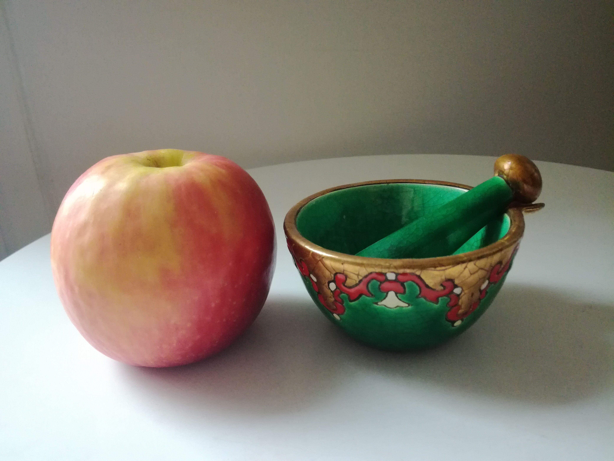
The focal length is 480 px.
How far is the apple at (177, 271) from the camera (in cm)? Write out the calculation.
Opposite edges: (51, 257), (275, 257)
Real size: about 8.4 cm
Size in pixels = 275 - 51 = 224 px
Depth = focal length * real size / size in pixels = 480 * 8.4 / 224 = 18.0 cm
